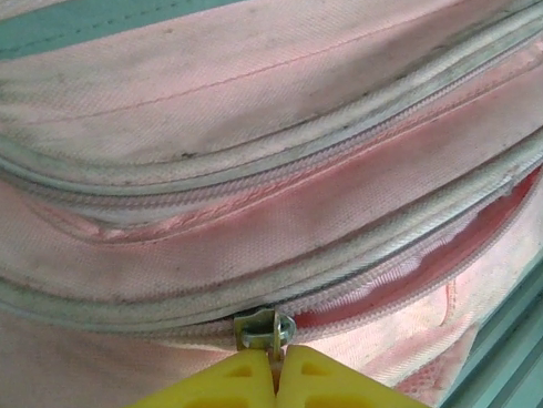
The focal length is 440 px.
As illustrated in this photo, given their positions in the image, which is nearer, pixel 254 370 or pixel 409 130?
pixel 254 370

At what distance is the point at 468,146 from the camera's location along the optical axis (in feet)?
0.375

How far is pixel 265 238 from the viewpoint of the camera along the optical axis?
0.319 feet

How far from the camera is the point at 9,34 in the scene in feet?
0.308

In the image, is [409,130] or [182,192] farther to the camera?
[409,130]

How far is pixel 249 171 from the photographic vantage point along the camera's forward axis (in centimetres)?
9.5

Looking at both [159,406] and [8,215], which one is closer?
[159,406]

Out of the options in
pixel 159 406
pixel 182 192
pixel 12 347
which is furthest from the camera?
pixel 12 347

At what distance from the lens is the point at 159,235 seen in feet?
0.321

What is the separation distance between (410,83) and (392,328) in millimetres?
69

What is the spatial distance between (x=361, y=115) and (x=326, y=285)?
0.041 m

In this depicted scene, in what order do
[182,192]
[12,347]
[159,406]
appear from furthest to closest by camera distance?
[12,347] > [182,192] > [159,406]

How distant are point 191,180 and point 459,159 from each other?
0.068m

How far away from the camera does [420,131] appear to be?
117 mm

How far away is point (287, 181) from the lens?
0.339 feet

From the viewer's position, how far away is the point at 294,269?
0.092 metres

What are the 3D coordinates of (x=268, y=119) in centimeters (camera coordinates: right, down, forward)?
(-0.1, -2.0, 10.2)

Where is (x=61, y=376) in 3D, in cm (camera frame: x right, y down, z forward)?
(-5.6, 4.6, 11.4)

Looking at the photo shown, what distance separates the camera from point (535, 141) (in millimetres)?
120

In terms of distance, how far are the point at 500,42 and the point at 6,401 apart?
17.7cm

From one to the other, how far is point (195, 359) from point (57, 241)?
1.63 inches

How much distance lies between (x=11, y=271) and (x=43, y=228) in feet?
0.037

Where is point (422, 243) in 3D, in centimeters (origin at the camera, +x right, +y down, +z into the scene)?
(3.6, 0.9, 10.4)
